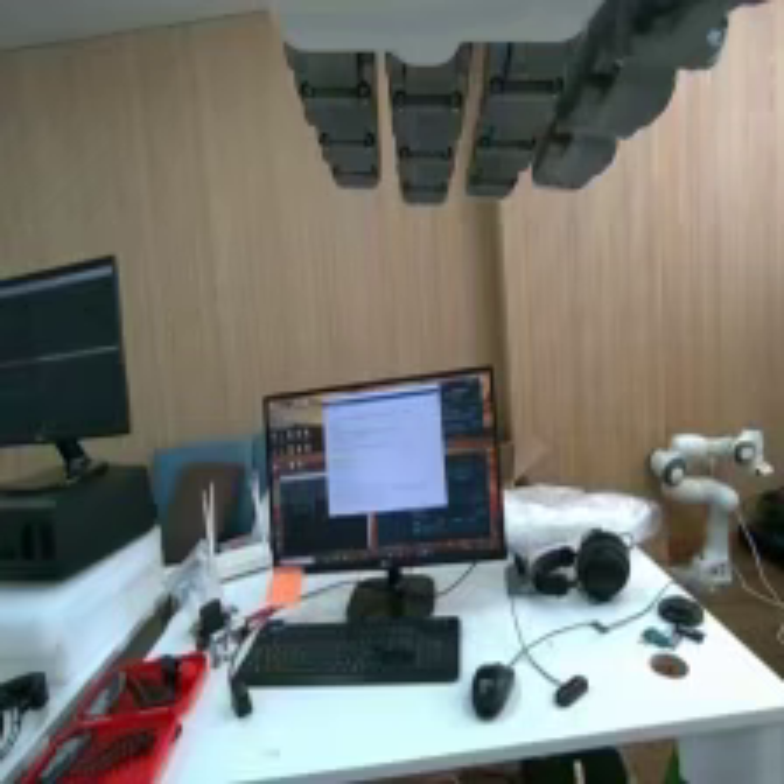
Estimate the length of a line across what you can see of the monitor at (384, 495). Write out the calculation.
Physical size: about 53.0 cm
Opposite edges: (271, 504), (498, 487)
Apparent size = sqrt((498 - 271)^2 + (504 - 487)^2) = 228 px
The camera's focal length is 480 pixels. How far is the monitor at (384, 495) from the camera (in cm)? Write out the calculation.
Distance from the camera = focal length * physical size / apparent size = 480 * 53.0 / 228 = 111.6 cm
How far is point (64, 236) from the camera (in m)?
2.660
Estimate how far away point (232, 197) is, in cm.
265.6
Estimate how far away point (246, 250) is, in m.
2.670
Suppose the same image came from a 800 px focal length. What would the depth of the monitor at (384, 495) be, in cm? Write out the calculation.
Distance from the camera = focal length * physical size / apparent size = 800 * 53.0 / 228 = 186.0 cm
